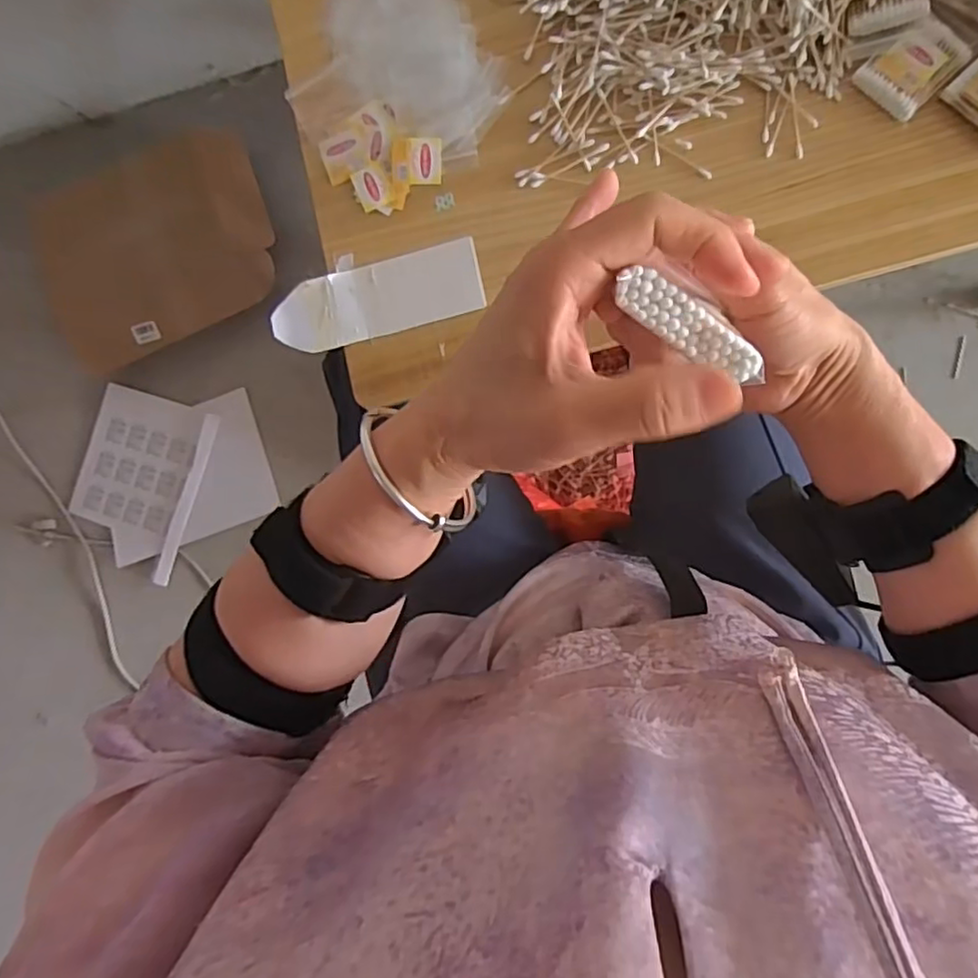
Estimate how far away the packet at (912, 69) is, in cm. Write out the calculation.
Opposite edges: (874, 103), (950, 28)
Physical size ≈ 8.7 cm
Size in the image = √((950 − 874)² + (103 − 28)²) = 107 px
Focal length ≈ 650 px
Depth = focal length × physical size ÷ size in the image = 650 × 8.7 ÷ 107 = 52.9 cm
